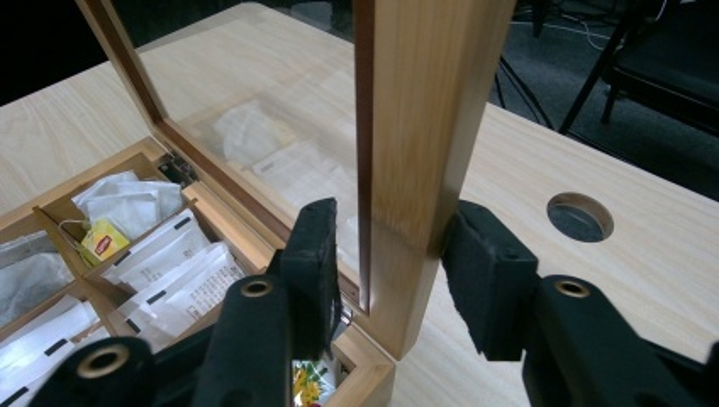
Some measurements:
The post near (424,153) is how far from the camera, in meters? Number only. 0.072
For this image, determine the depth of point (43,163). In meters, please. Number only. 0.356
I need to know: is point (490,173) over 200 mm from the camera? yep
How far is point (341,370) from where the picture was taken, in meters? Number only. 0.177
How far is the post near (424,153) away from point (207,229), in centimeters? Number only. 18.6
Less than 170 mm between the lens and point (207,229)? nope
